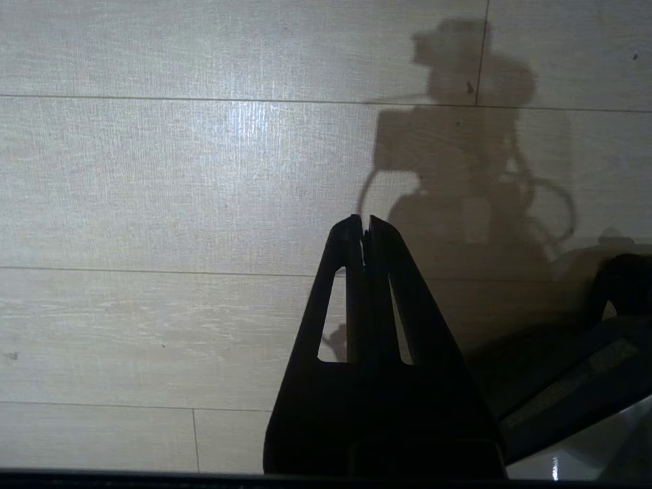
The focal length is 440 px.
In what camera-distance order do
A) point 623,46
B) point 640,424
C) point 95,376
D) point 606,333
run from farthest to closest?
1. point 95,376
2. point 623,46
3. point 606,333
4. point 640,424

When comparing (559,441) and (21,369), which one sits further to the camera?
(21,369)

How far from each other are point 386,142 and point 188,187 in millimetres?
222

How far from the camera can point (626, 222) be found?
19.57 inches

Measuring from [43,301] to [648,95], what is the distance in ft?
2.368

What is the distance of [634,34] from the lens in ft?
1.431

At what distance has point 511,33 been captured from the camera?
43.8cm

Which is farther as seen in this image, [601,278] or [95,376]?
[95,376]

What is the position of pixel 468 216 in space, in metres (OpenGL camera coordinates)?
(0.162, 0.032, -0.498)

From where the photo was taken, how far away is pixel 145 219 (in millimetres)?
504

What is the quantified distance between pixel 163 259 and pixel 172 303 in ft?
0.186

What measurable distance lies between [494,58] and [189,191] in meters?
0.349

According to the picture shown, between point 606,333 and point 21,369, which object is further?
point 21,369

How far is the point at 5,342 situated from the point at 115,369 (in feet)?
0.471

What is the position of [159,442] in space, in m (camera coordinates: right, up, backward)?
(-0.230, -0.275, -0.607)

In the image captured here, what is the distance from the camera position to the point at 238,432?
59.8 centimetres

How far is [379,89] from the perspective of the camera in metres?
0.457

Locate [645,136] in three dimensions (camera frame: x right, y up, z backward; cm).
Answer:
(34.0, 11.4, -46.7)

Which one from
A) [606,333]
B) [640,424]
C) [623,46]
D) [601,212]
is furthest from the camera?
[601,212]

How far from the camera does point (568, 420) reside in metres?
0.308

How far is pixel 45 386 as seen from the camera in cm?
58.1

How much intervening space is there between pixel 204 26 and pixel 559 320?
52.1 cm

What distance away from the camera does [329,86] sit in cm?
45.6
